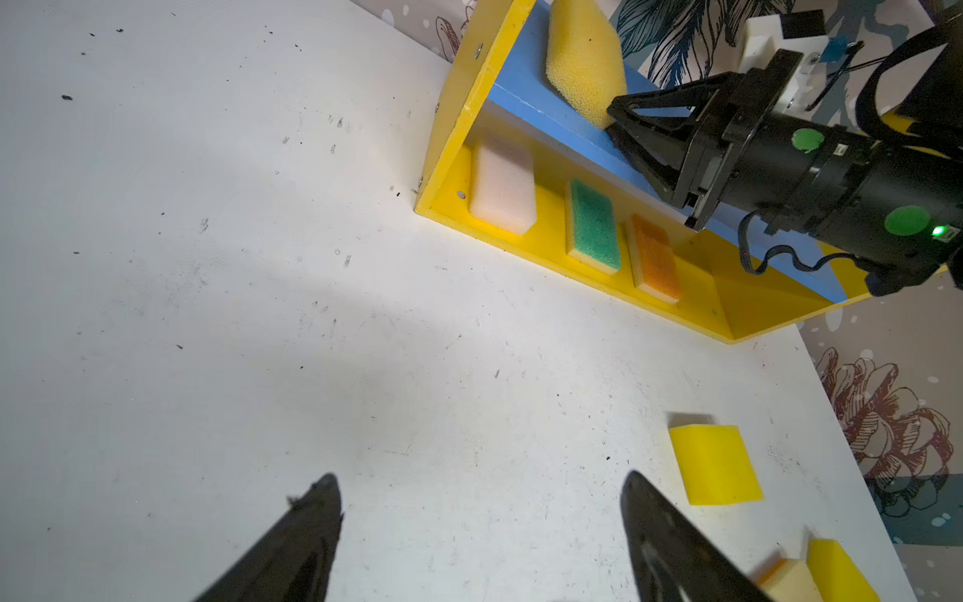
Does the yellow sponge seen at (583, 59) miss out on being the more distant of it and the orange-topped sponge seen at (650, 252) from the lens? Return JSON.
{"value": "yes"}
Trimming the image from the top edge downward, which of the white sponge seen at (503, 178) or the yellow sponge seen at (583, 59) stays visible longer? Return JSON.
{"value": "the white sponge"}
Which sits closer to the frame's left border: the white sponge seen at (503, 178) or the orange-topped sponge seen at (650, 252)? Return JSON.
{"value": "the white sponge"}
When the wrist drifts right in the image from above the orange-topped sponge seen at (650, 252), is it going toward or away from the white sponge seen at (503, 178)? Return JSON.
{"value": "away from"}
